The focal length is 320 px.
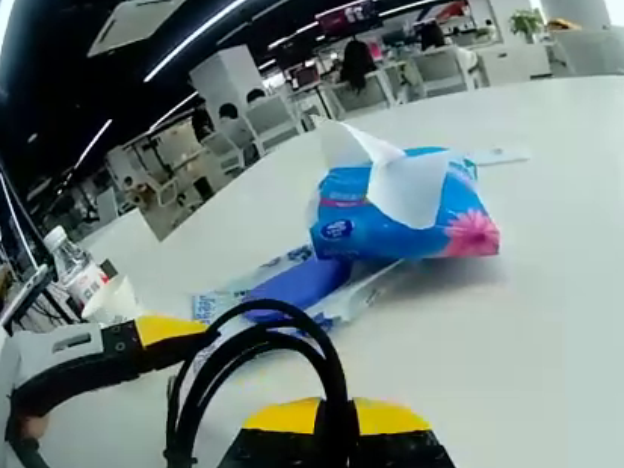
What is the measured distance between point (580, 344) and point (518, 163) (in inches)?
10.71

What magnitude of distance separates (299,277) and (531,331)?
19.5cm

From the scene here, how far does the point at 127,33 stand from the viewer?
114.32 inches

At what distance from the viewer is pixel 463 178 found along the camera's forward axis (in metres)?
0.208

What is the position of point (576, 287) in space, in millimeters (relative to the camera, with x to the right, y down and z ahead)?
(180, 33, 161)

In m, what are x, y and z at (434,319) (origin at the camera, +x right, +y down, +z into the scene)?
(0.084, 0.058, 0.203)

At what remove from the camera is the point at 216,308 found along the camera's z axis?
293 mm

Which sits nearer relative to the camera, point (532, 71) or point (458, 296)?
point (458, 296)

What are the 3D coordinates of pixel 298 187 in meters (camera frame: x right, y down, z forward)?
(-0.025, -0.084, 0.576)

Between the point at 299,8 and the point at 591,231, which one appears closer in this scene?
the point at 591,231

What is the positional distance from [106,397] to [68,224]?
517.4cm

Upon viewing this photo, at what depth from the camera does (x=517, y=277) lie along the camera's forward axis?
0.197 meters

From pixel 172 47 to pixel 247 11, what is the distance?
1191mm

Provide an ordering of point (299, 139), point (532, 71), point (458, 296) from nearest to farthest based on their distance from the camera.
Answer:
point (458, 296) < point (299, 139) < point (532, 71)

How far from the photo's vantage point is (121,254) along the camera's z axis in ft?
5.290

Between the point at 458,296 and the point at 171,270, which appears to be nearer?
the point at 458,296

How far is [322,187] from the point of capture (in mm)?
252

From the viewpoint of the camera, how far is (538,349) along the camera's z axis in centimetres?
14.3

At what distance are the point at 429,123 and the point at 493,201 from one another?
404 millimetres

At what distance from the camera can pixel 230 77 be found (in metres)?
4.022

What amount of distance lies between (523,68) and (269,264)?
3015 millimetres

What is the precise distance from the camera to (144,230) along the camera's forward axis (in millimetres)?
1719

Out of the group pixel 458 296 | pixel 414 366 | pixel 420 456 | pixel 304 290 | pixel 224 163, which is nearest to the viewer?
pixel 420 456
